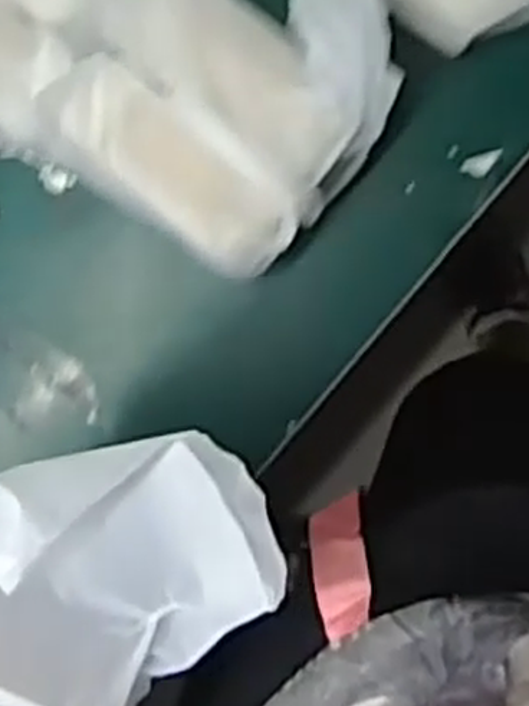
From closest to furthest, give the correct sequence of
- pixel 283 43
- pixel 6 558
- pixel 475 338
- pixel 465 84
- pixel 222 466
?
pixel 6 558 < pixel 222 466 < pixel 283 43 < pixel 465 84 < pixel 475 338

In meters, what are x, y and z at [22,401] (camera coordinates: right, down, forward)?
(-0.173, 0.035, 0.771)

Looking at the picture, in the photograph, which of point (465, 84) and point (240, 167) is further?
point (465, 84)

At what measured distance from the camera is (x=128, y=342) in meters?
0.78

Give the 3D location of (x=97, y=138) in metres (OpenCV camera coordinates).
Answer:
(-0.099, -0.126, 0.638)

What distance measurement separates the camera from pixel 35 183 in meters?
0.74

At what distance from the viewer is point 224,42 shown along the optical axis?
0.62 meters

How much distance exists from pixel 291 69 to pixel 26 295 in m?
0.26

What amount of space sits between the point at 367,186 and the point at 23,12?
0.25 metres

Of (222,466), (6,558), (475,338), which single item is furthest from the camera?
(475,338)

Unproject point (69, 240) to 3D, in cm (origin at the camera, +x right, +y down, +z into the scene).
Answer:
(-13.6, -7.9, 75.9)

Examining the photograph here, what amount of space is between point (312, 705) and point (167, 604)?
79mm

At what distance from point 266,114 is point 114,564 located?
28.2 centimetres

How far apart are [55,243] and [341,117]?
0.24 m

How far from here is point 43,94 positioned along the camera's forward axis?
0.62 meters

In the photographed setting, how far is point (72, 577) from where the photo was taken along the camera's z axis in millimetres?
477

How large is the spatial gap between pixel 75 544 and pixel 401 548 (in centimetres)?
29.2

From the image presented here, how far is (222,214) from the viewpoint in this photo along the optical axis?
0.65 m

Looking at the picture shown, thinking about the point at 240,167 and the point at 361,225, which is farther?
the point at 361,225

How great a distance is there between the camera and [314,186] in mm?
633

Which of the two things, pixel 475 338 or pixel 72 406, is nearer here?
pixel 72 406

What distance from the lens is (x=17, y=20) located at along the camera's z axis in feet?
2.05

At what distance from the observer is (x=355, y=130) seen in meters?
0.62
